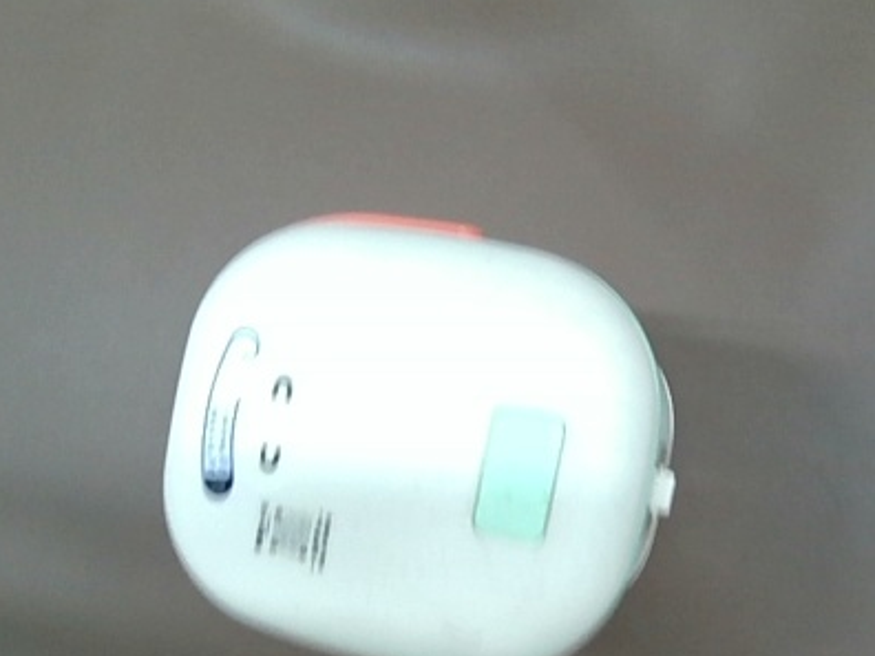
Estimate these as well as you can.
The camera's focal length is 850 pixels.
The button at x=522, y=475 width, in centimetres? Answer in a sentence. Width-wise, the button at x=522, y=475 comes in at 2.7 cm.
Can you measure the cooker at x=409, y=471 to the button at x=522, y=475, in centimetres? Answer in a sentence. The 3D distance between the cooker at x=409, y=471 and the button at x=522, y=475 comes to 4.0 cm.
How far does the button at x=522, y=475 lie from the point of view of this shot, in centimetres? Answer in a sentence. From the viewpoint of this photo, the button at x=522, y=475 is 29.5 cm away.
Measure the button at x=522, y=475 for me, longest side. Use centimetres. Answer in a sentence. The length of the button at x=522, y=475 is about 4.6 cm.
